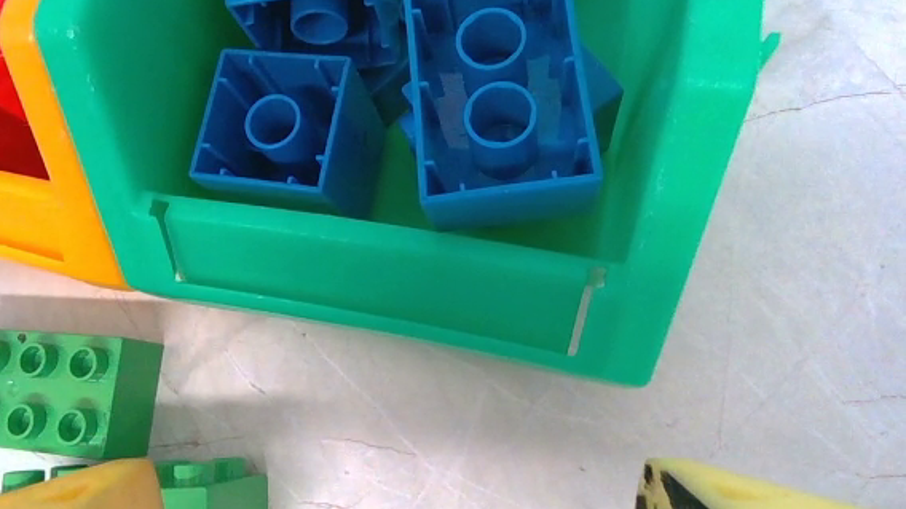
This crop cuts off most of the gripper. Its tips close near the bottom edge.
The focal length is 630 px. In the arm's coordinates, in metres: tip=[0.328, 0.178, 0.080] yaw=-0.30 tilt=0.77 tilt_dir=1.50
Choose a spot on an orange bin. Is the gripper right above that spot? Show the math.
Orange bin: at (42, 222)
Where the gripper would land: (457, 470)
Offset right in the picture ≈ -0.094 m
Offset up in the picture ≈ 0.059 m
Picture right, in the arm's axes = (cos(yaw), sin(yaw)) = (cos(-0.30), sin(-0.30)) = (0.955, -0.296)
Picture up, in the arm's axes = (-sin(yaw), cos(yaw)) = (0.296, 0.955)
Move = offset right × picture right + offset up × picture up = -0.094 × (0.955, -0.296) + 0.059 × (0.296, 0.955) = (-0.072, 0.084) m
Goal = tip + move = (0.328, 0.178) + (-0.072, 0.084) = (0.256, 0.262) m
Distance to move = √((-0.072)² + 0.084²) = 0.111 m
Lined up (within 0.02 m)? 0.111 ≥ 0.02, so no
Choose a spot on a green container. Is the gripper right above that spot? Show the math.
Green container: at (575, 294)
Where the gripper would land: (457, 470)
Offset right in the picture ≈ 0.030 m
Offset up in the picture ≈ 0.033 m
Picture right, in the arm's axes = (cos(yaw), sin(yaw)) = (cos(-0.30), sin(-0.30)) = (0.955, -0.296)
Picture up, in the arm's axes = (-sin(yaw), cos(yaw)) = (0.296, 0.955)
Move = offset right × picture right + offset up × picture up = 0.030 × (0.955, -0.296) + 0.033 × (0.296, 0.955) = (0.038, 0.023) m
Goal = tip + move = (0.328, 0.178) + (0.038, 0.023) = (0.366, 0.201) m
Distance to move = √(0.038² + 0.023²) = 0.044 m
Lined up (within 0.02 m)? 0.044 ≥ 0.02, so no
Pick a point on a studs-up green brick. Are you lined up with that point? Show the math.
Studs-up green brick: at (50, 393)
Where the gripper would land: (457, 470)
Offset right in the picture ≈ -0.105 m
Offset up in the picture ≈ 0.020 m
Picture right, in the arm's axes = (cos(yaw), sin(yaw)) = (cos(-0.30), sin(-0.30)) = (0.955, -0.296)
Picture up, in the arm's axes = (-sin(yaw), cos(yaw)) = (0.296, 0.955)
Move = offset right × picture right + offset up × picture up = -0.105 × (0.955, -0.296) + 0.020 × (0.296, 0.955) = (-0.094, 0.050) m
Goal = tip + move = (0.328, 0.178) + (-0.094, 0.050) = (0.234, 0.228) m
Distance to move = √((-0.094)² + 0.050²) = 0.106 m
Lined up (within 0.02 m)? 0.106 ≥ 0.02, so no
